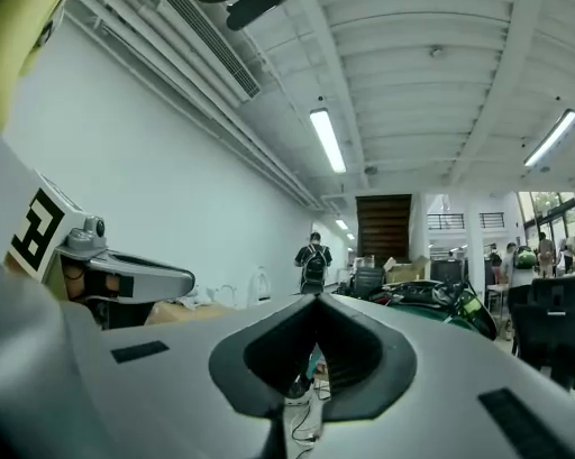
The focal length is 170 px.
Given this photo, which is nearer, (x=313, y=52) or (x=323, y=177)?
(x=313, y=52)

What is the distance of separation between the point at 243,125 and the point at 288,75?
0.745 m

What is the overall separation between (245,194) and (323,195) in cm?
168.1

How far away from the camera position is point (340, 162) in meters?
2.074

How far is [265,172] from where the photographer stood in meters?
2.653

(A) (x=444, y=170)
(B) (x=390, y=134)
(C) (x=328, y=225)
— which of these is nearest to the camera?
(B) (x=390, y=134)

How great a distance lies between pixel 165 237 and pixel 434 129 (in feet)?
10.944

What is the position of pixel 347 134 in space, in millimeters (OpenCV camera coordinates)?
(781, -1284, 1963)

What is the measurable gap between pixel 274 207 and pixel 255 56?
7.595 ft

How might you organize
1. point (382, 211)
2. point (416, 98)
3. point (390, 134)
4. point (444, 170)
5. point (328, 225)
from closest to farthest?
point (416, 98)
point (390, 134)
point (444, 170)
point (382, 211)
point (328, 225)

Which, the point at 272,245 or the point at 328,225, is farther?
the point at 328,225

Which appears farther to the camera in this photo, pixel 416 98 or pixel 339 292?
pixel 339 292

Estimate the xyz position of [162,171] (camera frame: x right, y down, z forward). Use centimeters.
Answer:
(-126.6, -54.0, 148.4)

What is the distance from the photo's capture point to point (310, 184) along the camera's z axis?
3565mm

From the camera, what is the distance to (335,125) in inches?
73.23

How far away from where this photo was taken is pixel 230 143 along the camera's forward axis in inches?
83.57

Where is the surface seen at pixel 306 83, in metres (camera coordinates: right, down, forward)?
(0.137, -1.490, 1.372)

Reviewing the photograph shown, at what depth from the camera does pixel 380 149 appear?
83.23 inches

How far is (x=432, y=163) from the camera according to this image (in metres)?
2.040

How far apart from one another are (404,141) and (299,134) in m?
1.519

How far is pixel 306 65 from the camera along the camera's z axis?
3.844 feet

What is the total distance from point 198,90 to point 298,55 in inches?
41.39

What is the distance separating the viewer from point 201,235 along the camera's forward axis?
1.918 meters
